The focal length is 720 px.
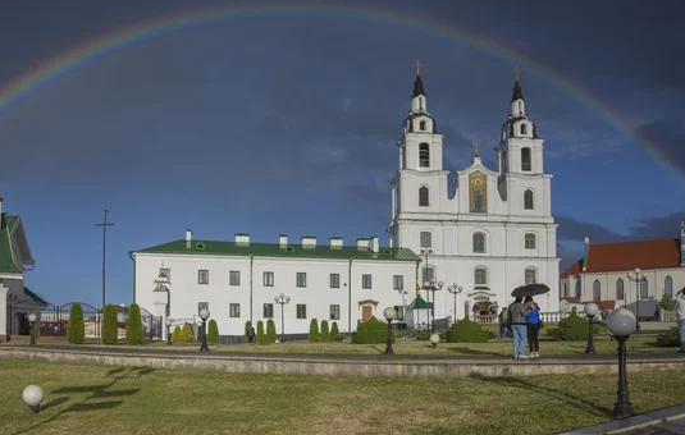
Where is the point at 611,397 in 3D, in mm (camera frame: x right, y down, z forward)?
(4397, 2942, 11843)

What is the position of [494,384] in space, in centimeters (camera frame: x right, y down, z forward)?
(295, 324, 1403)

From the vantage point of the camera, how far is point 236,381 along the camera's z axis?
15.4 meters

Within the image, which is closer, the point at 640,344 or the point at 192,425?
the point at 192,425

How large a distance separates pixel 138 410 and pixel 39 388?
163 centimetres

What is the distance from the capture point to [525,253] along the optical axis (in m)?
77.8

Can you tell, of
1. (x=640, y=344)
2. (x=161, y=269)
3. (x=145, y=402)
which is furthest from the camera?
(x=161, y=269)

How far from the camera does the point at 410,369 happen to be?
15.5m

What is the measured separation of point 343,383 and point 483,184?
66810 mm

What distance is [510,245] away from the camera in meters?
77.8

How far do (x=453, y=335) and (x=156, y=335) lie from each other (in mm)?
26625

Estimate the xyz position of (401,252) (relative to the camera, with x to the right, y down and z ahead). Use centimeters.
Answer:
(577, 345, 7067)

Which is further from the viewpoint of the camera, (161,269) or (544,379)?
(161,269)

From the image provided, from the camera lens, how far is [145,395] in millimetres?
13763

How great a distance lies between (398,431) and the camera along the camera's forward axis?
32.4 ft

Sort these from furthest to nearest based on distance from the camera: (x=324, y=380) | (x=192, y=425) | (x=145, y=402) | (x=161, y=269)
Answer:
(x=161, y=269) > (x=324, y=380) > (x=145, y=402) > (x=192, y=425)

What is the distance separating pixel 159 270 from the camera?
202ft

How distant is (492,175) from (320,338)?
119ft

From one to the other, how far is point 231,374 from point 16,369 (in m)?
6.58

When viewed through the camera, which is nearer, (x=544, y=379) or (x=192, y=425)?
(x=192, y=425)

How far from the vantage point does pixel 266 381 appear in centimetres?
1535

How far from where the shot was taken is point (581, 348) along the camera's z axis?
73.8ft

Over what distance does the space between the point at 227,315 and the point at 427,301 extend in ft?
59.4
